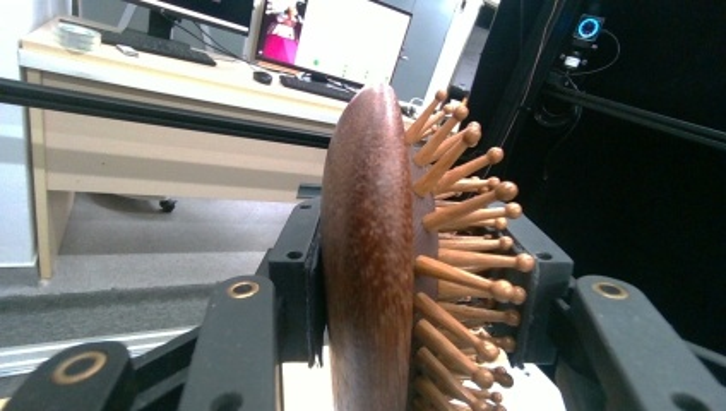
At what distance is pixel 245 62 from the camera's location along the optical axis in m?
1.53

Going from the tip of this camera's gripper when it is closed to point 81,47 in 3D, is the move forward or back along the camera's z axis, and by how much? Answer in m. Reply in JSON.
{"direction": "forward", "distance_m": 0.846}

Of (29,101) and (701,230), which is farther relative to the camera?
(701,230)

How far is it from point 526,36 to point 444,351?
1.36 m

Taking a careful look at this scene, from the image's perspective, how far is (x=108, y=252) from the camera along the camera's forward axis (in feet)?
4.53

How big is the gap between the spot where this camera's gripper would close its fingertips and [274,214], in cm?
194.1

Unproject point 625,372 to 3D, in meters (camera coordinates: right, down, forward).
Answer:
(0.038, 0.024, 0.054)

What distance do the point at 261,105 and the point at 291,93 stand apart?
0.618ft

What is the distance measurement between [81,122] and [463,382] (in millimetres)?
1300

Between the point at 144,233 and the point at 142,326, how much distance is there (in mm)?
509

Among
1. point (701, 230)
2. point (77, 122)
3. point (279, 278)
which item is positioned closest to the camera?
point (279, 278)

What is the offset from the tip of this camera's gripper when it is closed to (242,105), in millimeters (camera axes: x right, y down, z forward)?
(-383, -315, 1033)

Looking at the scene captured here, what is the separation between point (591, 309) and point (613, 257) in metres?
1.35

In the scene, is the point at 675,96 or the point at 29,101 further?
the point at 675,96

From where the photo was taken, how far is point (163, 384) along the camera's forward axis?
6.6 centimetres

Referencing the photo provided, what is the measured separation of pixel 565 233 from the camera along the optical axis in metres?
1.30

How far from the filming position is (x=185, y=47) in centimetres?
139.3

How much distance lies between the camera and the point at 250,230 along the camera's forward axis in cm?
179.3

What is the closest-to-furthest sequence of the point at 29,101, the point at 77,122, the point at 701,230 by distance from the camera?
the point at 29,101 → the point at 701,230 → the point at 77,122

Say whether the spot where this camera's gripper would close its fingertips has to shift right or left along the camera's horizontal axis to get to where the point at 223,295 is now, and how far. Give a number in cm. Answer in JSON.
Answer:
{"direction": "left", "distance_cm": 3.8}

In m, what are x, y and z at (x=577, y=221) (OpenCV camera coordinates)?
(0.742, 0.058, 1.270)

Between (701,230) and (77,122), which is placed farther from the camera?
(77,122)

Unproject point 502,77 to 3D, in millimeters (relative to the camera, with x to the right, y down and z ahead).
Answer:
(475, -431, 1253)

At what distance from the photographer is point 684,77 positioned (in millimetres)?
1003

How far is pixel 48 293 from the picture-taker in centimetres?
115.0

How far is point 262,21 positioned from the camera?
1.42m

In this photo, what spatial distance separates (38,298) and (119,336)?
0.939 feet
